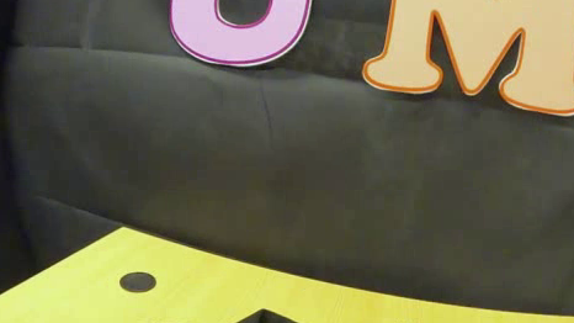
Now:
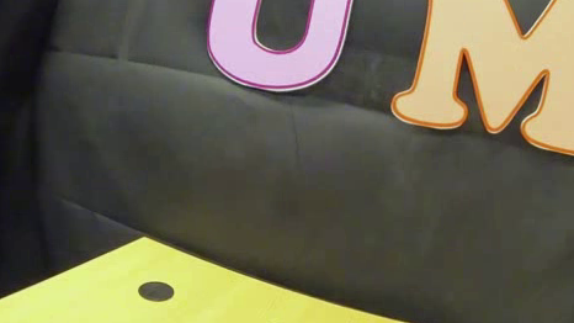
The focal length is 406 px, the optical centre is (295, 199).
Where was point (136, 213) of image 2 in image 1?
[113, 204]
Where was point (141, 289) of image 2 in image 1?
[122, 281]
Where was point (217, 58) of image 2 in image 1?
[181, 38]
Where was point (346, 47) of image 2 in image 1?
[312, 16]
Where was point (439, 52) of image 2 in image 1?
[408, 15]
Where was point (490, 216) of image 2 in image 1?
[475, 182]
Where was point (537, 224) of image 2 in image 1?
[524, 188]
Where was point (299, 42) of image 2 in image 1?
[264, 15]
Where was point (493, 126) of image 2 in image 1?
[470, 88]
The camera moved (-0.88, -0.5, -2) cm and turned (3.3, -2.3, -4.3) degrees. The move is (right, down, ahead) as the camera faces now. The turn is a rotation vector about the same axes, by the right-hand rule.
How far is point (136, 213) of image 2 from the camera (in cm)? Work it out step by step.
In image 1: (113, 204)
Lens distortion: too large to triangulate
Depth ≈ 82.3 cm
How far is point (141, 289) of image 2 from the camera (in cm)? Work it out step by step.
In image 1: (122, 281)
Lens distortion: too large to triangulate
Depth ≈ 55.9 cm
